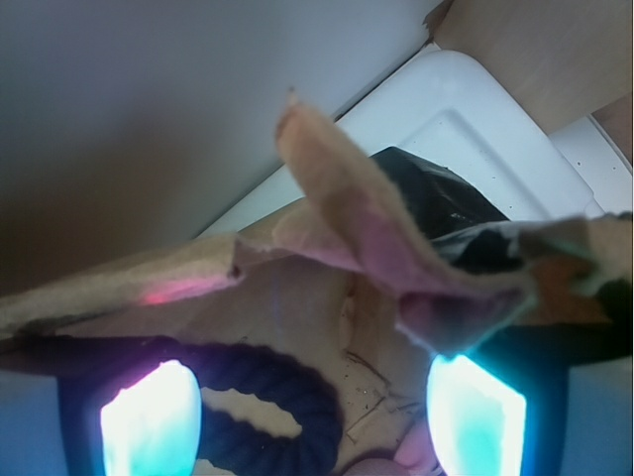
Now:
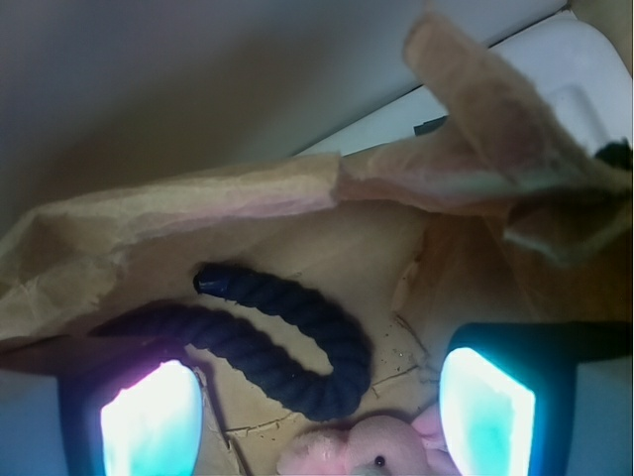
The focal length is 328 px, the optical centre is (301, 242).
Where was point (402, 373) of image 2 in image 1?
[371, 410]
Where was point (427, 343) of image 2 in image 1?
[384, 372]
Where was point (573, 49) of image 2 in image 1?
[440, 78]
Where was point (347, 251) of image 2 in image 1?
[286, 303]
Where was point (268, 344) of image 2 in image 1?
[229, 421]
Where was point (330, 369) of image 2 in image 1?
[299, 429]
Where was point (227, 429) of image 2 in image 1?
out of view
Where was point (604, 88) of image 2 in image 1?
[475, 105]
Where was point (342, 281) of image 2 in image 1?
[289, 334]
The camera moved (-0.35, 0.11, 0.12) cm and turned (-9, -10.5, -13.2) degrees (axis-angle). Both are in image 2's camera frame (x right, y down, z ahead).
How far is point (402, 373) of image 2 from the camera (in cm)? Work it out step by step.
In image 1: (371, 410)
Lens distortion: small
Corrected for the turn = (371, 410) rotated by (9, 10.5, 13.2) degrees = (395, 373)
Parallax in x = 395 − 402 = -7 px, too small to triangulate
Estimated depth ≈ 14.8 cm
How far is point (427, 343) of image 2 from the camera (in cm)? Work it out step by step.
In image 1: (384, 372)
Lens distortion: small
Corrected for the turn = (384, 372) rotated by (9, 10.5, 13.2) degrees = (418, 343)
Parallax in x = 418 − 427 = -9 px, too small to triangulate
Estimated depth ≈ 14.3 cm
